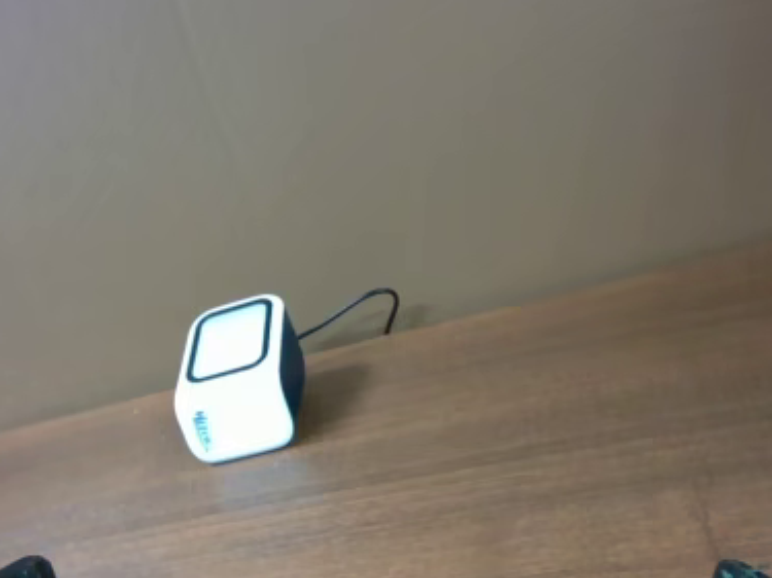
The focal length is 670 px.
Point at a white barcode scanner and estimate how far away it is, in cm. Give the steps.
Position in the image: (246, 369)
Edge pixels: (175, 395), (303, 363)
Apparent span = √((303 − 175)² + (395 − 363)²) = 132 px
Physical span ≈ 10.4 cm
Depth = focal length × physical span / apparent span = 670 × 10.4 / 132 = 52.8 cm
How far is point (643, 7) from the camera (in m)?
0.52
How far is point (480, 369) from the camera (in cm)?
53.4
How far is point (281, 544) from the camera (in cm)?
41.5
